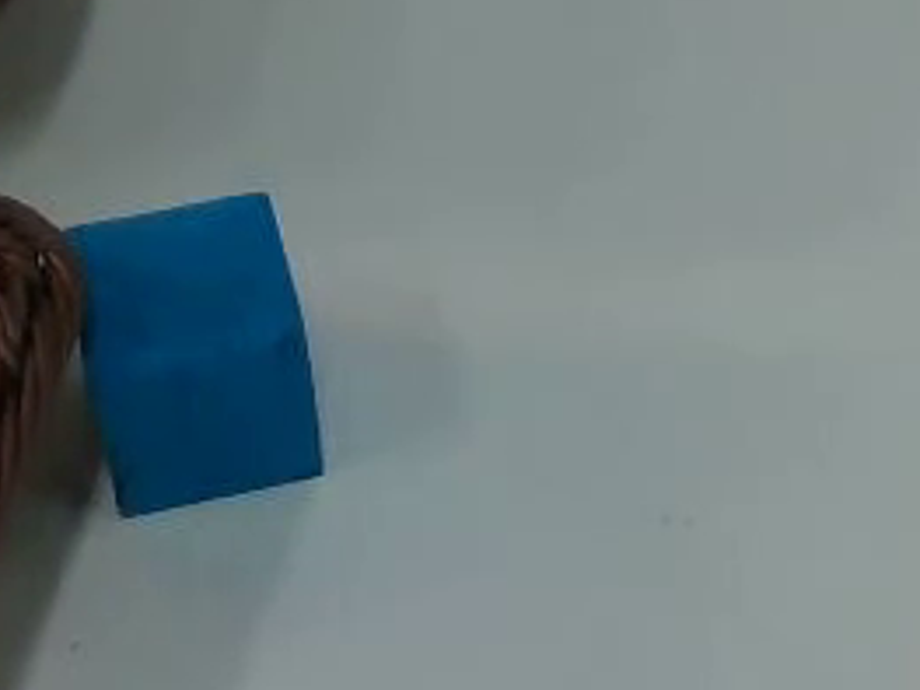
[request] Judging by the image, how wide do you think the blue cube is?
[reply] About 4.7 centimetres
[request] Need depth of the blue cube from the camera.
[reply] About 46.8 centimetres
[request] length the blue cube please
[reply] About 6.6 centimetres
